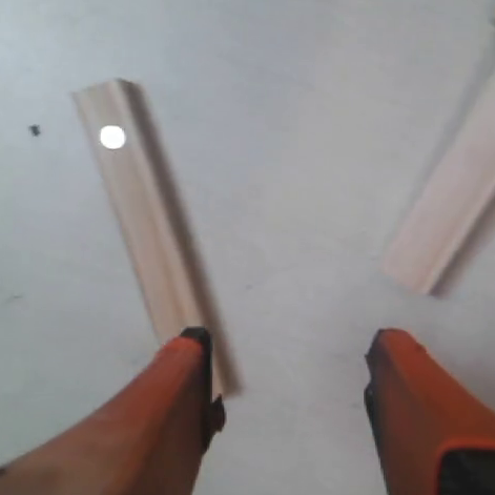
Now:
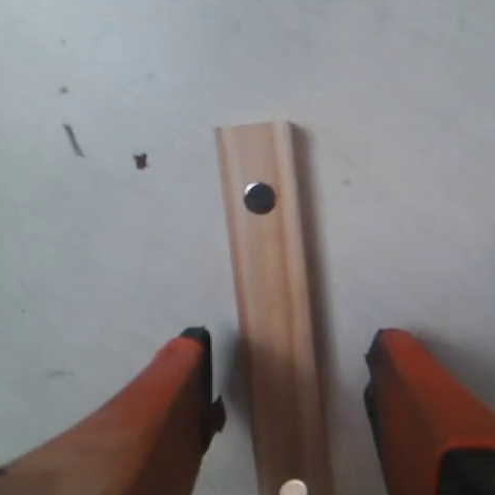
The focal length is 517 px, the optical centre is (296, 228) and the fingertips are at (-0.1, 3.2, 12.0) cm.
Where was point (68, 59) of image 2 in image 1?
out of view
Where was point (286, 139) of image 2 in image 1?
[120, 93]
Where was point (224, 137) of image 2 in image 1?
[79, 99]
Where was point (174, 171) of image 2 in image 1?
[58, 133]
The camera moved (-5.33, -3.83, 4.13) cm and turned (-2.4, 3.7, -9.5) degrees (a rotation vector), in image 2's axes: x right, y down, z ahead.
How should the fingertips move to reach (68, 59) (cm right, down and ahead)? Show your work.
Match in image 1: out of view, so can't triangulate
Estimated depth ≈ 12.4 cm
Right of the camera = (x - centre x) × depth / focal length = (68 - 296) × 12.4 / 517 = -5.5 cm
Down from the camera = (y - centre y) × depth / focal length = (59 - 228) × 12.4 / 517 = -4.1 cm
From the fingertips = (right, down, depth) - fingertips = (-5.5, -4.1, 12.4) - (-0.1, 3.2, 12.0) = (-5.4, -7.3, 0.4) cm
Between the fingers? no
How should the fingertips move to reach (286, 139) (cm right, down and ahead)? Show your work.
Match in image 1: (120, 93)
Lens distortion: small
Without the rotation = (120, 93) rotated by (2.4, -3.7, 9.5) degrees = (107, 35)
Shift in x = 107 - 286 = -179 px
Pixels from centre = 107 - 296 = -189 px
Depth = (focal length × move right - pixels from centre × move ahead) / shift = (517 × (-5.33) - (-189) × 4.13) / (-179) = (-2755.61 - (-780.57)) / (-179) = -1975.04 / (-179) = 11.0 cm
Right of the camera = (x - centre x) × depth / focal length = (286 - 296) × 11.0 / 517 = -0.2 cm
Down from the camera = (y - centre y) × depth / focal length = (139 - 228) × 11.0 / 517 = -1.9 cm
From the fingertips = (right, down, depth) - fingertips = (-0.2, -1.9, 11.0) - (-0.1, 3.2, 12.0) = (-0.1, -5.1, -1.0) cm
Between the fingers? no
